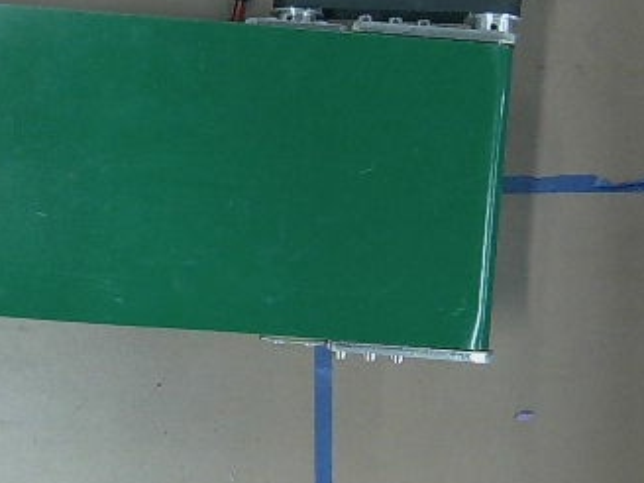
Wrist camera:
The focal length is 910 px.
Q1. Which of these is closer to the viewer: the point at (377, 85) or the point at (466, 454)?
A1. The point at (377, 85)

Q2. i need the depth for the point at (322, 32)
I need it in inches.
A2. 17.2 inches

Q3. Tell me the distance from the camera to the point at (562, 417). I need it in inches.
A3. 20.5 inches

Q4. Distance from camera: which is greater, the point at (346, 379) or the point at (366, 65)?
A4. The point at (346, 379)

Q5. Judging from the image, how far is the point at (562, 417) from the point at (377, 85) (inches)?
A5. 8.7 inches

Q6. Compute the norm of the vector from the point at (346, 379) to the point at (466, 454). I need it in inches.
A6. 3.2 inches

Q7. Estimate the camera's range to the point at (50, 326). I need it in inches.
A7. 19.7 inches

